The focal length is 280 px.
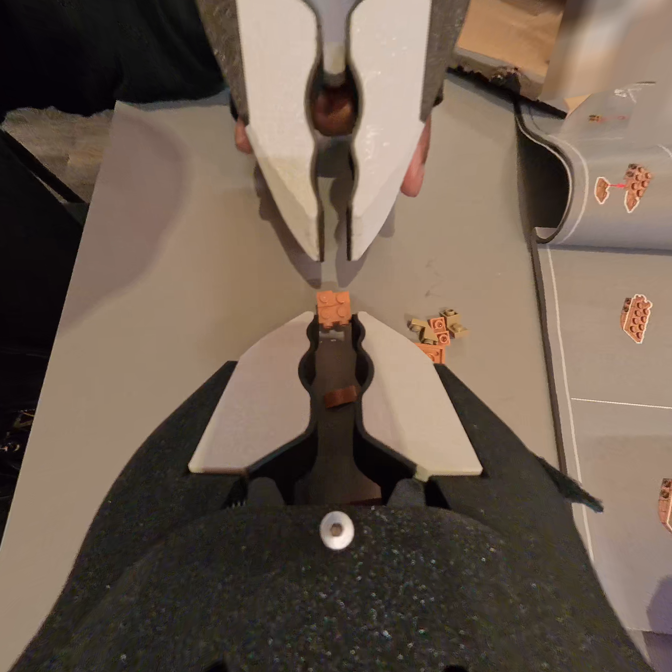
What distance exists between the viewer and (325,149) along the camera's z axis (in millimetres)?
204

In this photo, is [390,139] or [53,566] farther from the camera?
[53,566]

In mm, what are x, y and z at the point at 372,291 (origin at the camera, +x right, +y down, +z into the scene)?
(22, -27, 170)

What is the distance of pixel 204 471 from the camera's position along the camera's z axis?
0.062m

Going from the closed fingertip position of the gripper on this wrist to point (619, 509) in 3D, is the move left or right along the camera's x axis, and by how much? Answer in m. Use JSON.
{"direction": "right", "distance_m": 0.130}

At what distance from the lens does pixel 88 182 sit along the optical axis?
4.139 feet

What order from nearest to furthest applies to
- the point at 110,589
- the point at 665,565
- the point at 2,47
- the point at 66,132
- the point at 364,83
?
1. the point at 110,589
2. the point at 364,83
3. the point at 665,565
4. the point at 2,47
5. the point at 66,132

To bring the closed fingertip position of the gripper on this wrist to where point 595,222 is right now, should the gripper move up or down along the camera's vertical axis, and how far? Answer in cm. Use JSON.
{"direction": "up", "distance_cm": 4.9}

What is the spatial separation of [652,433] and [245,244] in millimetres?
243

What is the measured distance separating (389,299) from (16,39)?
1.012 ft

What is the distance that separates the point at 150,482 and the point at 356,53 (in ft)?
0.467

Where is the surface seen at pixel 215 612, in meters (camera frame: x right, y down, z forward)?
(-0.017, 0.040, 0.041)

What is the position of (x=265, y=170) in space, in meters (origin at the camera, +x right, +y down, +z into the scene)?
(-0.027, -0.065, 0.110)

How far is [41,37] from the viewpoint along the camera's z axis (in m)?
0.194

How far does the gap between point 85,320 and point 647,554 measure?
0.311 m

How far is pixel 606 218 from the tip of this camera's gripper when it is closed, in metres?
0.148

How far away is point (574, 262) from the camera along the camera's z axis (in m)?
0.166

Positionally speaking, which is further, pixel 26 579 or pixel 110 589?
pixel 26 579

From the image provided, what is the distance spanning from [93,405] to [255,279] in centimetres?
11.3

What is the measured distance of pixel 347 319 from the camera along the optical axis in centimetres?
13.5

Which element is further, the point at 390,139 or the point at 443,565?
the point at 390,139

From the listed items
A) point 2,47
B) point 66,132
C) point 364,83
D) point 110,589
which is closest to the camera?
point 110,589

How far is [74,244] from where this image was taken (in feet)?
0.648

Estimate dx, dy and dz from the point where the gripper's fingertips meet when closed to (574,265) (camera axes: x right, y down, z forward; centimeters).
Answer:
(14.0, -3.2, 2.1)

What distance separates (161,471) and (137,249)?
0.577 ft

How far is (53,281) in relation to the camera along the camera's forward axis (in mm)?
179

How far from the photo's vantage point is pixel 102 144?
1326 millimetres
